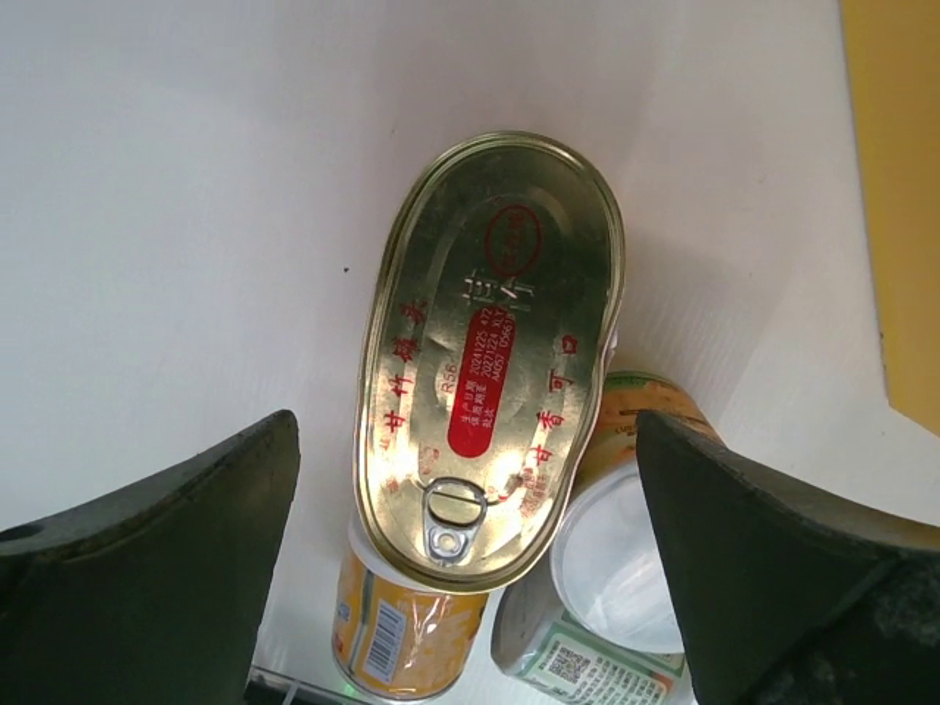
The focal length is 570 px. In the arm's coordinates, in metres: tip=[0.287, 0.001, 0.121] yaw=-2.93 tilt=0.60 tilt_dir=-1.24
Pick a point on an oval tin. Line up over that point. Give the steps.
Oval tin: pixel (501, 285)
Spot straight below the gripper: (473, 390)
Gap right in the image ≈ 0.008 m
Gap up in the image ≈ 0.032 m
Image right, in the arm's axes = (cos(yaw), sin(yaw)) = (cos(-2.93), sin(-2.93)) = (-0.978, -0.210)
Image up, in the arm's axes = (-sin(yaw), cos(yaw)) = (0.210, -0.978)
Move = gap right × image right + gap up × image up = 0.008 × (-0.978, -0.210) + 0.032 × (0.210, -0.978) = (-0.001, -0.033) m
Target = tip + move = (0.287, 0.001) + (-0.001, -0.033) = (0.286, -0.032) m
Length of the move = √((-0.001)² + (-0.033)²) = 0.033 m
Lined up before moving (within 0.02 m)? 0.033 ≥ 0.02, so no
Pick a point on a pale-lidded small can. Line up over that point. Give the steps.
Pale-lidded small can: pixel (608, 573)
Spot straight below the gripper: (473, 390)
Gap right in the image ≈ 0.044 m
Gap up in the image ≈ -0.063 m
Image right, in the arm's axes = (cos(yaw), sin(yaw)) = (cos(-2.93), sin(-2.93)) = (-0.978, -0.210)
Image up, in the arm's axes = (-sin(yaw), cos(yaw)) = (0.210, -0.978)
Move = gap right × image right + gap up × image up = 0.044 × (-0.978, -0.210) + (-0.063) × (0.210, -0.978) = (-0.056, 0.052) m
Target = tip + move = (0.287, 0.001) + (-0.056, 0.052) = (0.231, 0.053) m
Length of the move = √((-0.056)² + 0.052²) = 0.076 m
Lined up before moving (within 0.02 m)? 0.076 ≥ 0.02, so no
